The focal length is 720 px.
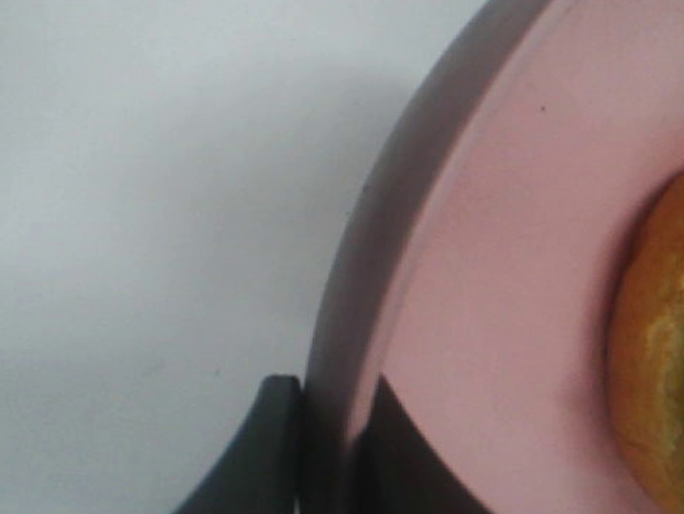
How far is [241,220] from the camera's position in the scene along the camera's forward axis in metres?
0.270

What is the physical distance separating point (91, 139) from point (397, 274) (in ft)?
0.552

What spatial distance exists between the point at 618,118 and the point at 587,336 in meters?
0.050

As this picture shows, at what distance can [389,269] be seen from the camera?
0.097 m

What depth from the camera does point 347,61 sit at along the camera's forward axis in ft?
0.918

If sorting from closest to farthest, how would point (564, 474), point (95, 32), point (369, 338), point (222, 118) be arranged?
point (369, 338), point (564, 474), point (95, 32), point (222, 118)

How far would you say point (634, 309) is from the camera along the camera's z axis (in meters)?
0.165

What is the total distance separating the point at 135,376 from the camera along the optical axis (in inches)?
10.16

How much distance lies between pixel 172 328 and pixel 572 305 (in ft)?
0.497

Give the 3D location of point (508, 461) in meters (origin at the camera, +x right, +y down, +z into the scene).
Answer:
(0.036, 0.044, 0.158)

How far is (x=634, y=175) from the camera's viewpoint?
16.4 centimetres

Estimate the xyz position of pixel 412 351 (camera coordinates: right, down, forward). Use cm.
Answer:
(1.3, 1.8, 13.5)

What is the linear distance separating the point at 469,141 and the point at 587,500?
113 mm

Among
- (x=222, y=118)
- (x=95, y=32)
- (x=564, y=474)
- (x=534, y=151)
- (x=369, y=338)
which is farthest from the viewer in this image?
(x=222, y=118)

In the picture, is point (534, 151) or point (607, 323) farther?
point (607, 323)

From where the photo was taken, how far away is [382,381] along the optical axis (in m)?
0.113

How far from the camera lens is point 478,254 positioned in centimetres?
14.2

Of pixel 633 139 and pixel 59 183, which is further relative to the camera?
pixel 59 183

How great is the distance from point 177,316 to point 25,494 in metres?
0.077

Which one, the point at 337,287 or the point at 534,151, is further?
the point at 534,151

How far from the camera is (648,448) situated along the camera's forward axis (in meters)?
0.166

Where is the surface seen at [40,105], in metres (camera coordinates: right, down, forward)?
(-0.094, -0.047, 0.221)

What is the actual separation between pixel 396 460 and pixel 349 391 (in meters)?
0.012
